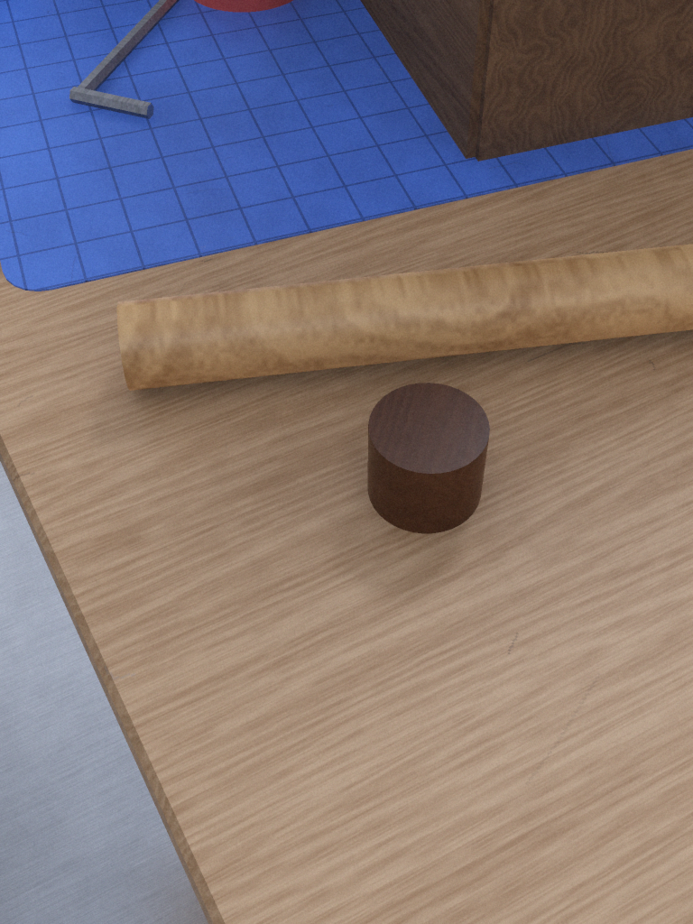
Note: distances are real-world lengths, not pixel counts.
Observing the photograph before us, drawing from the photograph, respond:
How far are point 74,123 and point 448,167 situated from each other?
5.41 inches

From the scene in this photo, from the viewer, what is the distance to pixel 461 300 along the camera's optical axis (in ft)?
1.01

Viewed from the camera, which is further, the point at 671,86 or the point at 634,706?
the point at 671,86

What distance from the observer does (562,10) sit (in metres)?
0.35

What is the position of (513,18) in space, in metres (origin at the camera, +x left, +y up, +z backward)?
(-0.053, 0.139, -0.349)

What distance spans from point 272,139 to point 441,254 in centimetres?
8.5

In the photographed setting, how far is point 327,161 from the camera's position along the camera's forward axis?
388mm

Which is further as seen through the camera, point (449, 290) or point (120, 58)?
point (120, 58)

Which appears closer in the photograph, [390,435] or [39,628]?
[390,435]

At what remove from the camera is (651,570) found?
0.28 m

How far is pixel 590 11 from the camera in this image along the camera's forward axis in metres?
0.36

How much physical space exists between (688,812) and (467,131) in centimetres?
23.8

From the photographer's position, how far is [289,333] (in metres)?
0.30

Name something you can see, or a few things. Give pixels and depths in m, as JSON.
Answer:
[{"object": "cylinder", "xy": [427, 457], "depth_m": 0.270}]

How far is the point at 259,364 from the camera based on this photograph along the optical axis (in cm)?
30.7

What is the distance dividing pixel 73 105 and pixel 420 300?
0.18 metres

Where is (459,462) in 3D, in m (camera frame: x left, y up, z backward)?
(-0.027, 0.000, -0.269)

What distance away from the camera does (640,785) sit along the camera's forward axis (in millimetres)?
242
